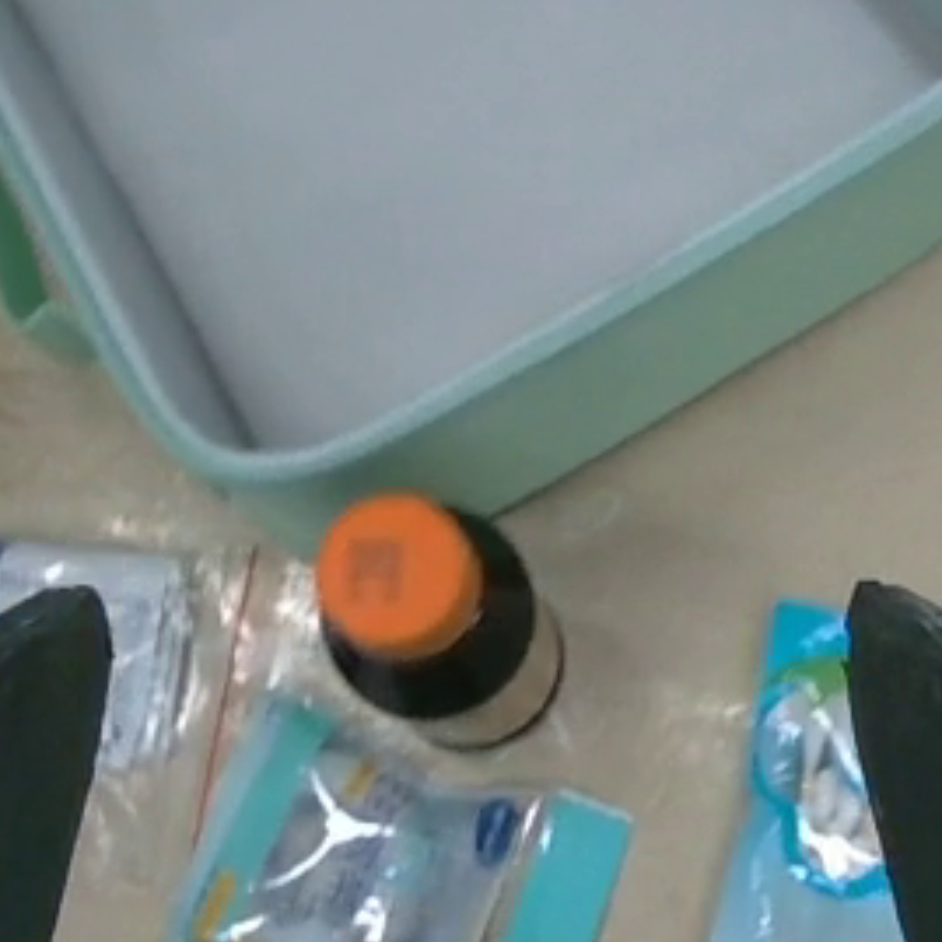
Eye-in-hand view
Operator: Can you see whether the kit seen at (478,8) or the orange cap seen at (400,569) is farther from the camera?
Robot: the kit
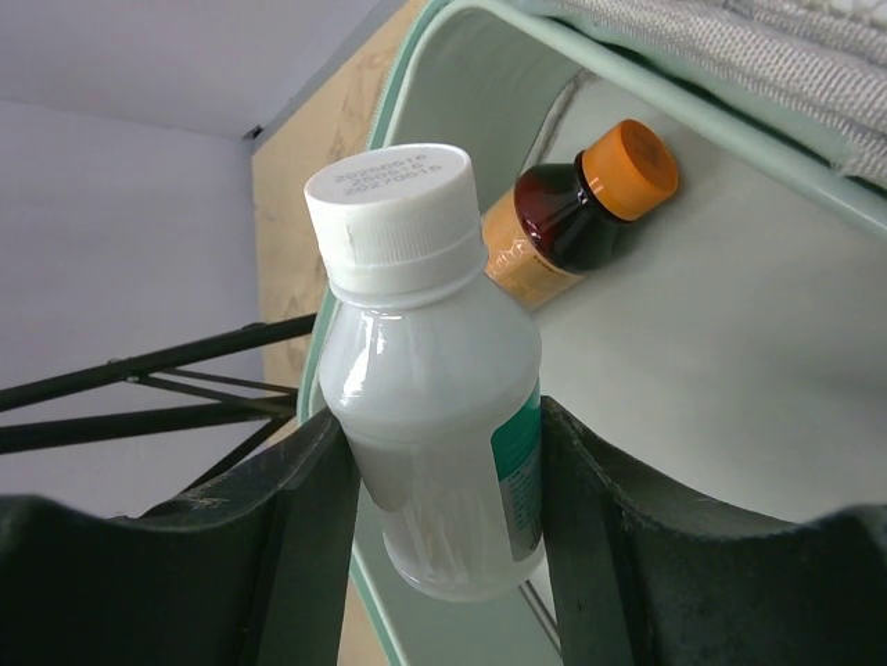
Operator: Can you see whether the white bottle seen at (430,361) or the orange cap seen at (629,169) is farther from the camera?
Robot: the orange cap
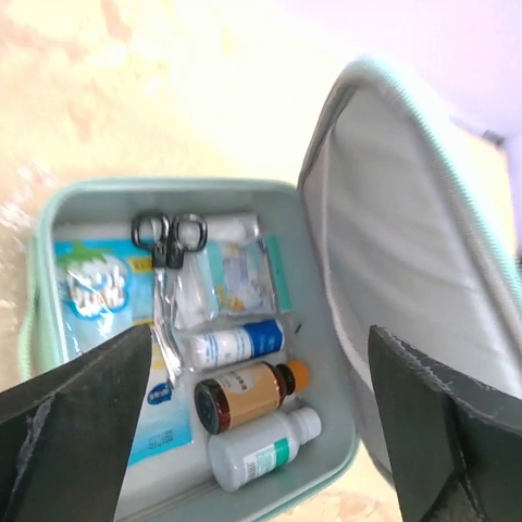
Operator: Can you see whether the kit seen at (261,282) or the case seen at (389,245) is farther from the camera?
Robot: the kit
